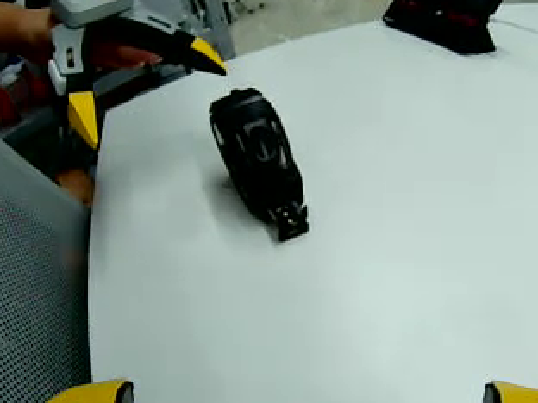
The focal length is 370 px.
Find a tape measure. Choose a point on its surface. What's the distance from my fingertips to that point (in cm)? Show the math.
Where the fingertips would meet: at (318, 370), depth ≈ 12.5 cm
Tape measure: at (257, 155), depth ≈ 24.6 cm
Forward = object depth − fingertip depth = 24.6 − 12.5 = 12.1 cm
Right of the fingertips ≈ -3.8 cm
Down from the fingertips ≈ -9.5 cm
Distance = √(forward² + right² + down²) = √(12.1² + (-3.8)² + (-9.5)²) = 15.8 cm
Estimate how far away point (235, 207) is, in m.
0.297
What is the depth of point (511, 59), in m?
0.465
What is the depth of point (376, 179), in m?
0.298
